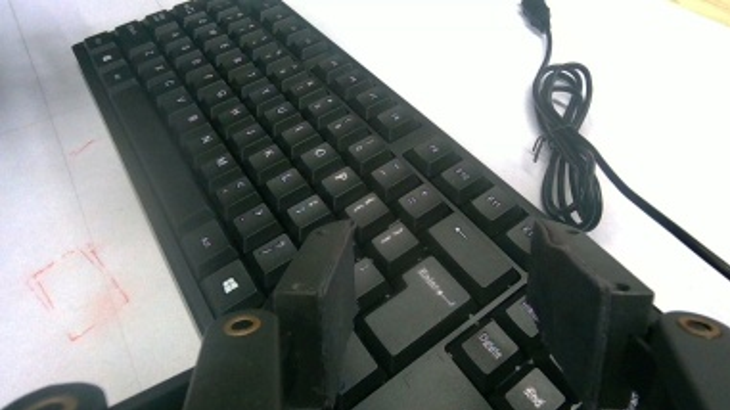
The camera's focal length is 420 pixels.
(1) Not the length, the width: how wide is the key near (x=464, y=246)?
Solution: About 0.017 m across.
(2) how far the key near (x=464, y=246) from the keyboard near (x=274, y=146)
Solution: My estimate is 0.098 m.
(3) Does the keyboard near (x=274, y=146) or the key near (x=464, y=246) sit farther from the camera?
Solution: The farther one is the keyboard.
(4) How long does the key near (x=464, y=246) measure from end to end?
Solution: That's around 0.034 m.
